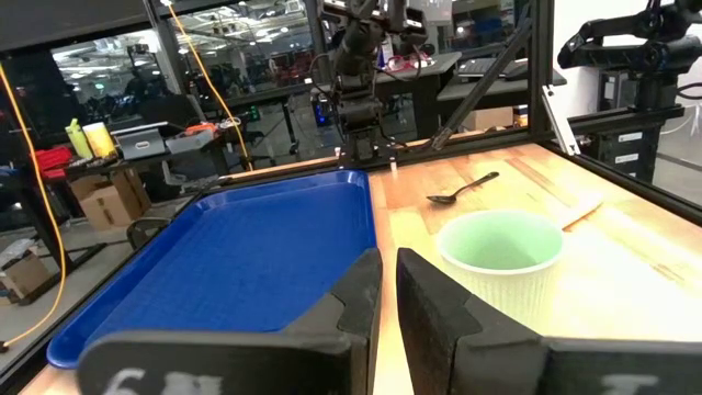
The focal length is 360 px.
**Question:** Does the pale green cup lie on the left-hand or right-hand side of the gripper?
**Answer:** right

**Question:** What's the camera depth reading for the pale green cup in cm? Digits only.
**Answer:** 28.0

